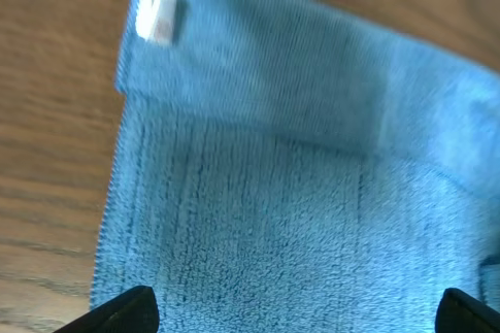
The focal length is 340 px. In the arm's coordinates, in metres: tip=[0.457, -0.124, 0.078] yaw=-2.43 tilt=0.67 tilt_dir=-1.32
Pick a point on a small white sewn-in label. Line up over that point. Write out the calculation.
Small white sewn-in label: pixel (155, 15)
Spot straight below the gripper: (238, 270)
Error right in the picture: about -0.048 m
Error up in the picture: about 0.126 m
Picture right, in the arm's axes = (cos(yaw), sin(yaw)) = (cos(-2.43), sin(-2.43)) = (-0.757, -0.653)
Picture up, in the arm's axes = (-sin(yaw), cos(yaw)) = (0.653, -0.757)
Move = error right * picture right + error up * picture up = -0.048 * (-0.757, -0.653) + 0.126 * (0.653, -0.757) = (0.119, -0.064) m
Goal = tip + move = (0.457, -0.124) + (0.119, -0.064) = (0.576, -0.188) m
Length of the move = sqrt(0.119^2 + (-0.064)^2) = 0.135 m
Lined up to begin with (within 0.02 m)? 0.135 >= 0.02, so no
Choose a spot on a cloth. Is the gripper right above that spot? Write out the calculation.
Cloth: pixel (340, 178)
Spot straight below the gripper: (238, 270)
Error right in the picture: about 0.058 m
Error up in the picture: about 0.050 m
Picture right, in the arm's axes = (cos(yaw), sin(yaw)) = (cos(-2.43), sin(-2.43)) = (-0.757, -0.653)
Picture up, in the arm's axes = (-sin(yaw), cos(yaw)) = (0.653, -0.757)
Move = error right * picture right + error up * picture up = 0.058 * (-0.757, -0.653) + 0.050 * (0.653, -0.757) = (-0.011, -0.076) m
Goal = tip + move = (0.457, -0.124) + (-0.011, -0.076) = (0.446, -0.200) m
Length of the move = sqrt((-0.011)^2 + (-0.076)^2) = 0.077 m
Lined up (within 0.02 m)? 0.077 >= 0.02, so no
